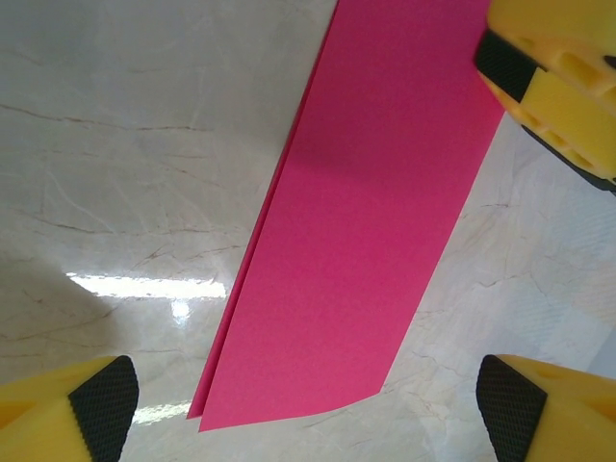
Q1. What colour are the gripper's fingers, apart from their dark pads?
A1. The gripper's fingers are yellow.

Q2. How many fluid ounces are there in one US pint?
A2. 16 fluid ounces

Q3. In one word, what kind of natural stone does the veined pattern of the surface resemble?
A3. Marble

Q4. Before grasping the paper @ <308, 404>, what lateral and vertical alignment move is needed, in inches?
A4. right by 0.1 inches / down by 2.6 inches

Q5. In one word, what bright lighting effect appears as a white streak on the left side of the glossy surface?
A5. Reflection

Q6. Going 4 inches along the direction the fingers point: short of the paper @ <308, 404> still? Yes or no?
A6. no

